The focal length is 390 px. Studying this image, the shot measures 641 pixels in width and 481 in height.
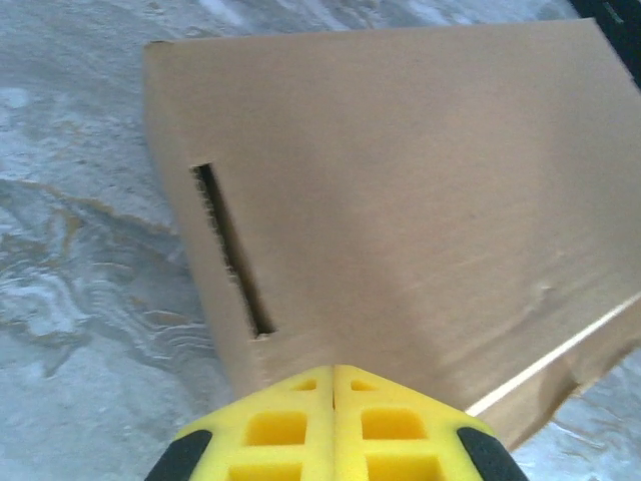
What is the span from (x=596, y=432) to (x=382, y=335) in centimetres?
17.3

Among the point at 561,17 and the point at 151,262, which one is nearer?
the point at 151,262

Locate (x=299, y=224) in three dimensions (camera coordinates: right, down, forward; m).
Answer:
(-0.008, -0.005, 0.129)

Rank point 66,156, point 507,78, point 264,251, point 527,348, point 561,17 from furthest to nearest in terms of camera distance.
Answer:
point 561,17, point 507,78, point 66,156, point 527,348, point 264,251

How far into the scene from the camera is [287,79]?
14.8 cm

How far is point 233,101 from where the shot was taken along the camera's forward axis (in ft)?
0.450

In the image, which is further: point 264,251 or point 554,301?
point 554,301

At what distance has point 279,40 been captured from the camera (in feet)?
0.504

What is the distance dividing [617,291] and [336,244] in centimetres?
13.2

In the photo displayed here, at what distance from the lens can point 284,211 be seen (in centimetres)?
12.9

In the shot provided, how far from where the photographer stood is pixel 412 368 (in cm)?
12.6

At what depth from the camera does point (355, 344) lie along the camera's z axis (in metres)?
0.122

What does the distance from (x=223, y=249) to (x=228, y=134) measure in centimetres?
4.0

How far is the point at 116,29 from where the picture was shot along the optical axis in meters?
0.193

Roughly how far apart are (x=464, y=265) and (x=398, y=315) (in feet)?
0.117

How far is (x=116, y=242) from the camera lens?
160 millimetres

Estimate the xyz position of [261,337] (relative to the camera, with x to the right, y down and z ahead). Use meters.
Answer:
(-0.018, 0.028, 0.113)

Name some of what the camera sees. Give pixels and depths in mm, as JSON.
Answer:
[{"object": "paper box", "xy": [401, 180], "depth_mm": 150}]
